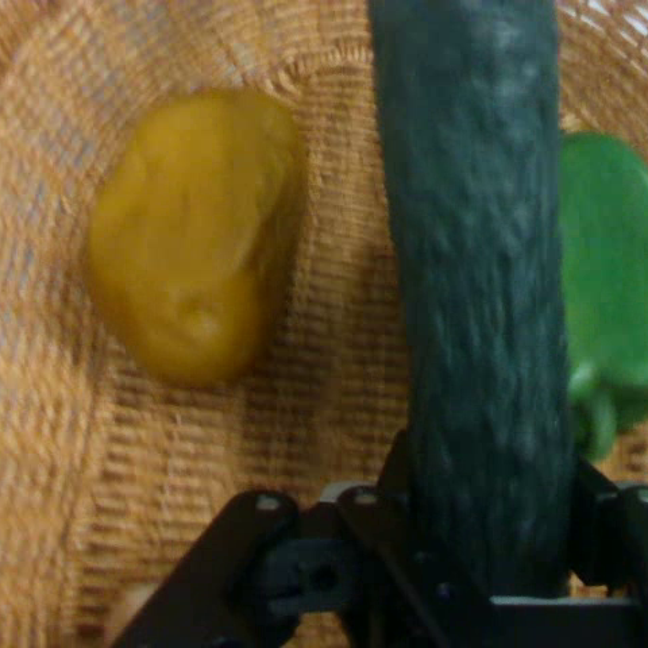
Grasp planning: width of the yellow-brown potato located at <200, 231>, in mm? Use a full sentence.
Measured across, the yellow-brown potato located at <200, 231> comes to 56 mm.

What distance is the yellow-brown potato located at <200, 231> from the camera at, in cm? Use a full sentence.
The yellow-brown potato located at <200, 231> sits 21.1 cm from the camera.

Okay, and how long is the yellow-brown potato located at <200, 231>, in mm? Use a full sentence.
Tip to tip, the yellow-brown potato located at <200, 231> measures about 82 mm.

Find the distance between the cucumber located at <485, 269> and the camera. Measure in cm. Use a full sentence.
The cucumber located at <485, 269> appears at a camera distance of 13.6 cm.

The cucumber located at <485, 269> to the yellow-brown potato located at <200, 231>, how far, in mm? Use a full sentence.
The distance of the cucumber located at <485, 269> from the yellow-brown potato located at <200, 231> is about 97 mm.

